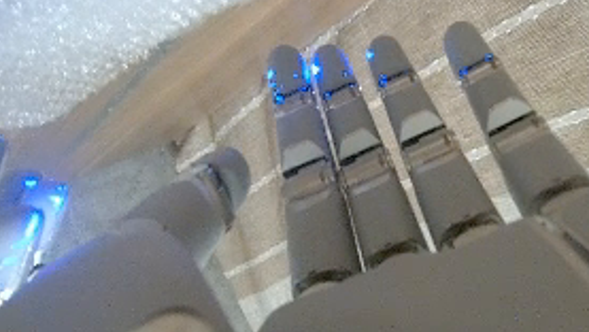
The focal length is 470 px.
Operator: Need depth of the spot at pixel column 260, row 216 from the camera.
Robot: 86.8 centimetres.
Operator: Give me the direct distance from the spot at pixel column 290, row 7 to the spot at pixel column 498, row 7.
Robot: 21.8 centimetres.
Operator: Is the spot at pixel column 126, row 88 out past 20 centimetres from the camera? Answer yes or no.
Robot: Yes.
